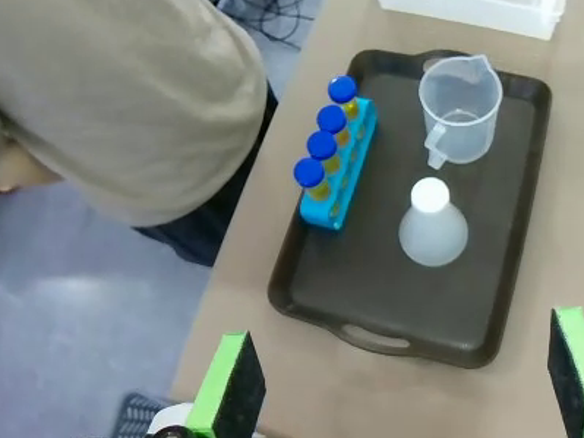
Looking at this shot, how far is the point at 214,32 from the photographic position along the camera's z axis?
699mm

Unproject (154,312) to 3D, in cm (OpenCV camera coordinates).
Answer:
(-46.8, 31.7, 174.8)

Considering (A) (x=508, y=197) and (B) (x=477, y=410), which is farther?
(A) (x=508, y=197)

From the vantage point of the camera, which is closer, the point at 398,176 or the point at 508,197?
the point at 508,197

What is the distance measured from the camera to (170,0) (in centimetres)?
59.2

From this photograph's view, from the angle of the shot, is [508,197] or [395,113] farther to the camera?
[395,113]

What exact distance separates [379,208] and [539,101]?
0.859 ft

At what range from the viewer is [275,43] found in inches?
77.53

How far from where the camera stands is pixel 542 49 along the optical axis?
68.5 cm

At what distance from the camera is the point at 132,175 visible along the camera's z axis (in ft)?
2.254

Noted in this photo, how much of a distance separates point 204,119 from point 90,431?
4.707 ft

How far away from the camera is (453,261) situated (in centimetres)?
62.7

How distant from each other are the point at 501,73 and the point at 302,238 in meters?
0.348

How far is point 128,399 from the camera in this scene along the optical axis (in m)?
0.558

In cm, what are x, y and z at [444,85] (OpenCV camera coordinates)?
(18.6, -16.4, 62.3)

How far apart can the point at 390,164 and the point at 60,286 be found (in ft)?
5.302

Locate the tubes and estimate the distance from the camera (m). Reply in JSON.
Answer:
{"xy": [331, 141], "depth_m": 0.599}

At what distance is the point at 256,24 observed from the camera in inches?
79.56
